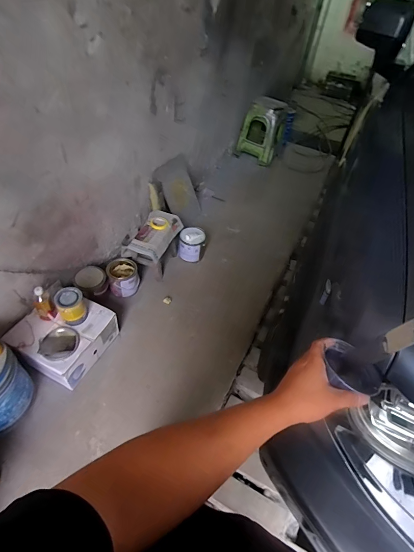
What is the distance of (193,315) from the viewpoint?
160.7cm

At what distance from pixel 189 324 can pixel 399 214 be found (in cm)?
114.8

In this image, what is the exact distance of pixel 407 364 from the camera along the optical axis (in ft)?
1.420

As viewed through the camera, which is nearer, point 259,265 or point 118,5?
point 118,5

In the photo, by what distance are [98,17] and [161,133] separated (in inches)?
26.28

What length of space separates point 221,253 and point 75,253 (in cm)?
91.6

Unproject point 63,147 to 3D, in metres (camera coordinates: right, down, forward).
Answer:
(-0.578, -0.519, 1.211)

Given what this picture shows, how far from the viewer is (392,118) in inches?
36.30

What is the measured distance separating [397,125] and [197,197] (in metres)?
1.647

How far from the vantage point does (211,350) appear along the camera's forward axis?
1.479m

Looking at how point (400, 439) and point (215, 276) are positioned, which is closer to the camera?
point (400, 439)

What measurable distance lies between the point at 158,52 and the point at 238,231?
1.103 meters

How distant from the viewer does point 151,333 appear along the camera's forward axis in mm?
1592

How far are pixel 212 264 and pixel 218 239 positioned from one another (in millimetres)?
210

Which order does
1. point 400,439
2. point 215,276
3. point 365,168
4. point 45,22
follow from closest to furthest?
1. point 400,439
2. point 365,168
3. point 45,22
4. point 215,276

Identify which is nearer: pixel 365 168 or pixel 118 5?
pixel 365 168

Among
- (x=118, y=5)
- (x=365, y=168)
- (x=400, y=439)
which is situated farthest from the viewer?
(x=118, y=5)

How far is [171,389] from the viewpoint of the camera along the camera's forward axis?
1.339 metres

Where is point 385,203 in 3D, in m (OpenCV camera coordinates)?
(0.390, -0.157, 0.655)

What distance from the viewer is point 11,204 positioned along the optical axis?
104.4cm

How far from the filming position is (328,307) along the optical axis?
2.492ft

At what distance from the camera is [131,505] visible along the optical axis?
0.821 ft

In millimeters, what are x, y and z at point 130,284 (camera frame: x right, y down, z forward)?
(-411, 45, 1608)
